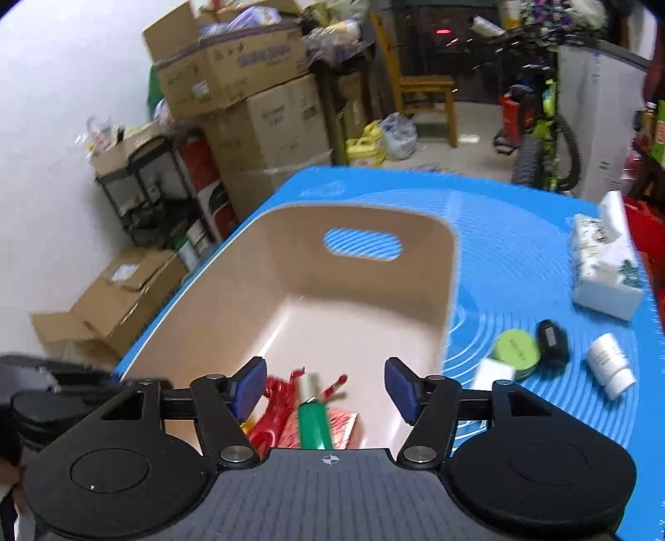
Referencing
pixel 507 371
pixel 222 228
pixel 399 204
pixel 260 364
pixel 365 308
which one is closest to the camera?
pixel 260 364

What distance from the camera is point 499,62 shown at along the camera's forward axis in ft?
6.431

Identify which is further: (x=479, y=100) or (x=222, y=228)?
(x=479, y=100)

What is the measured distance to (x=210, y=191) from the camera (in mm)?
1091

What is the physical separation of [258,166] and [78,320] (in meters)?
0.837

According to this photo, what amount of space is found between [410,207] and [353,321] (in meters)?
0.244

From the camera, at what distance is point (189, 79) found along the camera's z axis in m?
0.681

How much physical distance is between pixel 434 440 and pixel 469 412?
0.029m

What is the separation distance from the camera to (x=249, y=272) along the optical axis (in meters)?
0.314

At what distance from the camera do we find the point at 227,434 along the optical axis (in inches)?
2.53

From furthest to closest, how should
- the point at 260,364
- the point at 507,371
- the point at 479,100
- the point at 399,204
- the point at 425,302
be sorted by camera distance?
the point at 479,100
the point at 399,204
the point at 425,302
the point at 507,371
the point at 260,364

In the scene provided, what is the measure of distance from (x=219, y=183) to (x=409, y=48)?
2276 mm

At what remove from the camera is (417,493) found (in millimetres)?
46

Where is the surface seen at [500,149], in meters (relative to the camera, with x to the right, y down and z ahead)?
(0.584, -0.491, 0.871)

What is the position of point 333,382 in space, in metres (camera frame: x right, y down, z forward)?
(0.002, 0.087, 0.294)

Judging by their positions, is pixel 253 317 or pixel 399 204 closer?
pixel 253 317

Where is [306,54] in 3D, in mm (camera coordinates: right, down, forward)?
(-91, -917, 941)

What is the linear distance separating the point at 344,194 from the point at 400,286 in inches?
11.54

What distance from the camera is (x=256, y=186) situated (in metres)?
1.019

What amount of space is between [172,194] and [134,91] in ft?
1.903

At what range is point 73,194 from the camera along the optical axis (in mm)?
859

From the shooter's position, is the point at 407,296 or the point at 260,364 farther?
the point at 407,296

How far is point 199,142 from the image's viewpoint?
96.9 cm
